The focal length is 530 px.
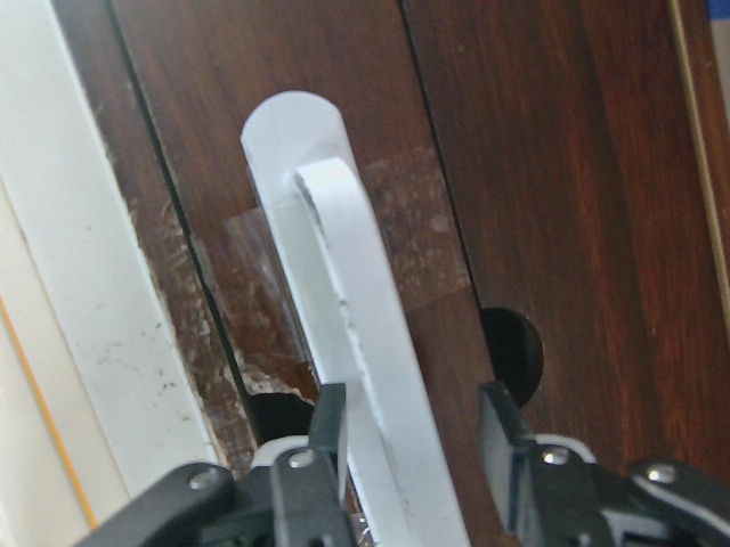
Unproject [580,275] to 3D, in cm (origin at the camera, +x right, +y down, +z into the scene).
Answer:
(7.2, 0.1, 18.6)

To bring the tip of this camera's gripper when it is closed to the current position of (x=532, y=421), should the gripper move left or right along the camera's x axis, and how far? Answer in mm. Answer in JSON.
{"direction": "right", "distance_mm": 44}

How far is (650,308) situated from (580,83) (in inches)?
3.31

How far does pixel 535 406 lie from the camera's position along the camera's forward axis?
0.19 m

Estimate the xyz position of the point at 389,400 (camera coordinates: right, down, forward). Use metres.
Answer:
(0.004, 0.032, 0.133)

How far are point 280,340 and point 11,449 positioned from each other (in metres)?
0.08

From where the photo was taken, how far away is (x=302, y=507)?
0.09m

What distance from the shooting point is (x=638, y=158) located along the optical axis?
18.6 cm

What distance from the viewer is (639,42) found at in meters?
0.18

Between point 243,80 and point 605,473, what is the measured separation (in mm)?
135

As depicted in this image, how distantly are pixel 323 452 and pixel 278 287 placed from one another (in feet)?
0.20

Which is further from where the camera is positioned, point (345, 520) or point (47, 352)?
point (47, 352)

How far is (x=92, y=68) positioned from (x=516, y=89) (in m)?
0.12

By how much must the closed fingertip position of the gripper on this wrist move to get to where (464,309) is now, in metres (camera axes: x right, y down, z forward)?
(0.018, -0.026, 0.017)

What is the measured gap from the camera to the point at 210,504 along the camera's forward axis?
0.10m

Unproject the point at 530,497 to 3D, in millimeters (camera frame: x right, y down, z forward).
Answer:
(28, 41, 96)

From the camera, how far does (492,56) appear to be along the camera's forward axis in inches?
6.72

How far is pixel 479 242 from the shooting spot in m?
0.18

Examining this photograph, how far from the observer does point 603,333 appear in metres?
0.19

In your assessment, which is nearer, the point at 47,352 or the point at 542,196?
the point at 47,352

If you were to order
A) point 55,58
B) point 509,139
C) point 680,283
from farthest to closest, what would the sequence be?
point 680,283
point 509,139
point 55,58

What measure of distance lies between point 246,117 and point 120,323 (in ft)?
0.23

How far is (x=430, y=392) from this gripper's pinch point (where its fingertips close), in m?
0.02

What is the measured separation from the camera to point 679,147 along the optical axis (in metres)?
0.19

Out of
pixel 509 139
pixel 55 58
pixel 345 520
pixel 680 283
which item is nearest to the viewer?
pixel 345 520

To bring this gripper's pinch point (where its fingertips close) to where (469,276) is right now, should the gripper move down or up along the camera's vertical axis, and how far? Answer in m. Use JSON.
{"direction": "up", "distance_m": 0.037}
